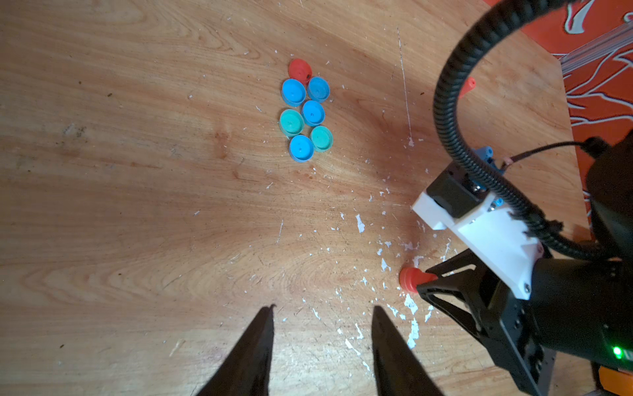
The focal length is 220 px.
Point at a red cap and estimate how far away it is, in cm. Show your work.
Location: (298, 68)
Endpoints: (289, 64), (311, 77)
Apparent size = sqrt((311 - 289)^2 + (77 - 64)^2) = 26 px
True size ≈ 2.8 cm
Distance = focal length * true size / apparent size = 220 * 2.8 / 26 = 23.7 cm
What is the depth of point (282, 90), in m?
0.240
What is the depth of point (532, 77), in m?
0.516
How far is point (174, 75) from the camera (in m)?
0.201
